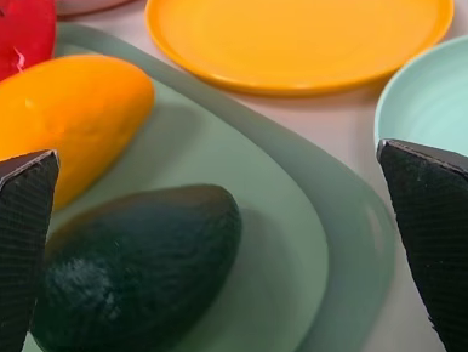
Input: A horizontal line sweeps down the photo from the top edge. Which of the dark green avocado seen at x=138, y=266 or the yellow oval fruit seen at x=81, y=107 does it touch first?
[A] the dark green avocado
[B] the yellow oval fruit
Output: [B] the yellow oval fruit
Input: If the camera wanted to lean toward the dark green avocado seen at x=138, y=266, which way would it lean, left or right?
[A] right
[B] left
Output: [B] left
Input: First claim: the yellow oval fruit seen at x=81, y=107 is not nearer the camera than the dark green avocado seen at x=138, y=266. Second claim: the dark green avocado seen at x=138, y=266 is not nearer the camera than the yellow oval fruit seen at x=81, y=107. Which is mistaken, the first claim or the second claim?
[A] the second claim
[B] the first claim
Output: [A] the second claim
